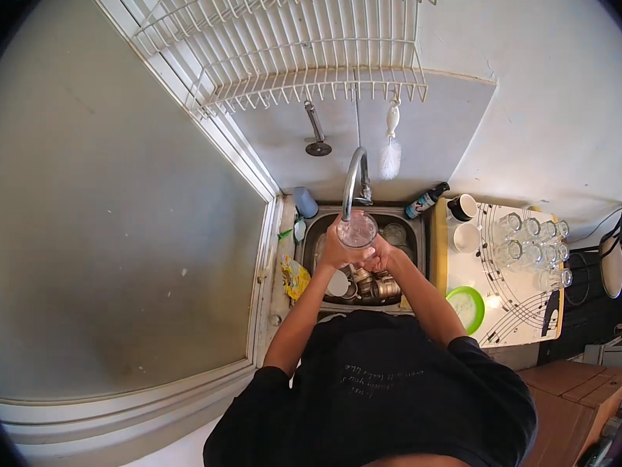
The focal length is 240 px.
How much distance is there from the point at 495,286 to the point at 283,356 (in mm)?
706

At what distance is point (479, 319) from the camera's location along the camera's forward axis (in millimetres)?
553

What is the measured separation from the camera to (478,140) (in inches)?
19.11

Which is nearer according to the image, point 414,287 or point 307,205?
point 414,287

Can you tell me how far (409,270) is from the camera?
1.686 ft

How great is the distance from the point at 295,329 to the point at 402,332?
0.243m

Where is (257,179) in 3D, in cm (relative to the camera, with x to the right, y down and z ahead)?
(-16.8, -16.9, 72.0)

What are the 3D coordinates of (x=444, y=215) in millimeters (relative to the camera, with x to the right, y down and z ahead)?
(444, -64, 708)

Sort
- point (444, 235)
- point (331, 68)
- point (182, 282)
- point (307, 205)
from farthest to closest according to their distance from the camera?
point (307, 205) → point (444, 235) → point (182, 282) → point (331, 68)

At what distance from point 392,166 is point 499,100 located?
12.55 inches

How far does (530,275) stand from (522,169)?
390 mm

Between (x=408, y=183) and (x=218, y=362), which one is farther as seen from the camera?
(x=408, y=183)

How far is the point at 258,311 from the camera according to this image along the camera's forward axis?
767mm

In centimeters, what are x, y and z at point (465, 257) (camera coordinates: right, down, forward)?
(50.7, 7.6, 66.4)

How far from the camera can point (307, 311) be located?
48.4cm

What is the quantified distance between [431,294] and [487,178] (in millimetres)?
505

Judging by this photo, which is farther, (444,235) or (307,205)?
(307,205)

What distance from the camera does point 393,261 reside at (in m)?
0.547

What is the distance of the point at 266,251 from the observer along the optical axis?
32.31 inches

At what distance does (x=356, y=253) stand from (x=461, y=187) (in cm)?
50.2

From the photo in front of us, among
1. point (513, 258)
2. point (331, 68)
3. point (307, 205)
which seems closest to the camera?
point (331, 68)

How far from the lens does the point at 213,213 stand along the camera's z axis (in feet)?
1.919

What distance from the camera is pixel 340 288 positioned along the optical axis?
825mm
